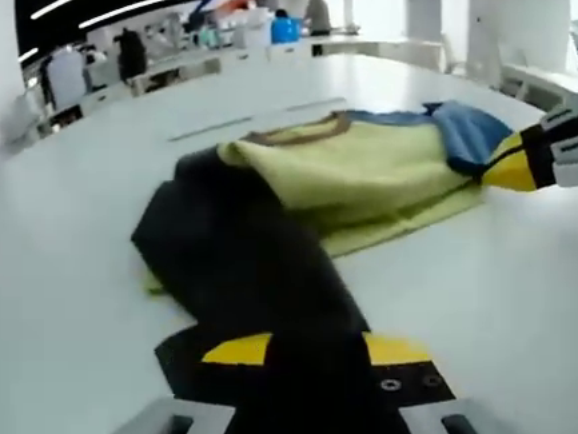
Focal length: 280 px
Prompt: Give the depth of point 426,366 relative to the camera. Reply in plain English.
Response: Its depth is about 7.9 centimeters.

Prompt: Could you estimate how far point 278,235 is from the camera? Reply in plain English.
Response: Approximately 14.9 centimeters.

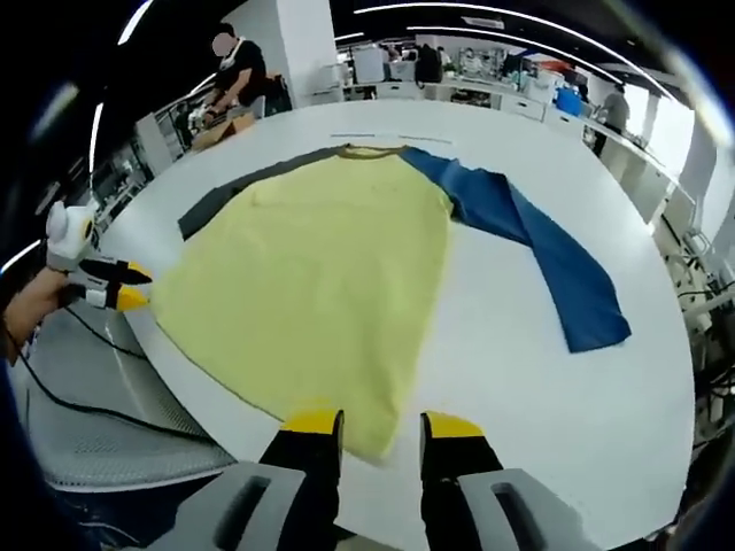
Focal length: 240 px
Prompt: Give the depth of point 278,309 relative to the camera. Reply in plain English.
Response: Its depth is about 19.8 centimeters.

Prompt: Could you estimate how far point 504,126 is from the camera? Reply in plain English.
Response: Approximately 50.2 centimeters.

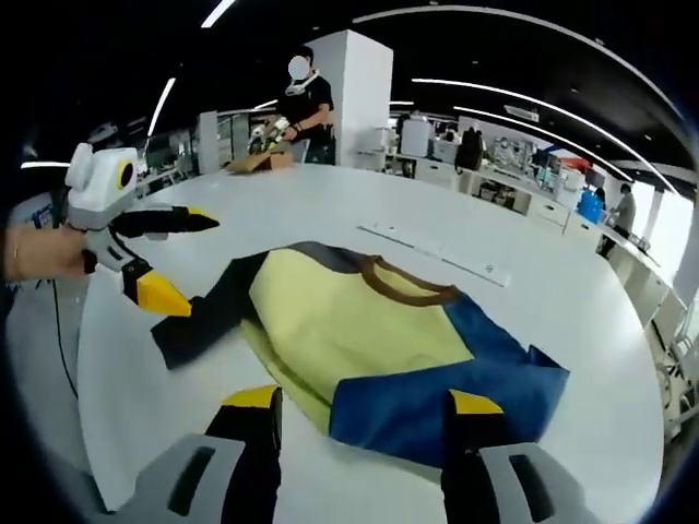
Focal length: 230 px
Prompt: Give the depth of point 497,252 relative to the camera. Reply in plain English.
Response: Its depth is about 40.2 centimeters.

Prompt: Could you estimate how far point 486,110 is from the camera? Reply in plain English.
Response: Approximately 392.4 centimeters.

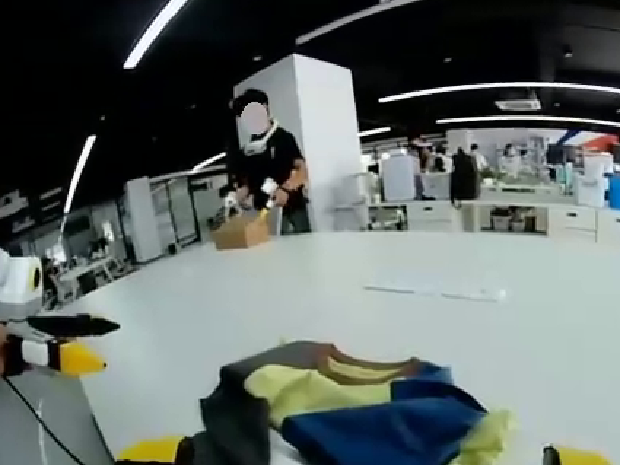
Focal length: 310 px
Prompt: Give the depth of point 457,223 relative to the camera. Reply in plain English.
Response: Its depth is about 229.7 centimeters.

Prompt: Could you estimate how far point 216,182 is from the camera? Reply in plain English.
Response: Approximately 634.1 centimeters.

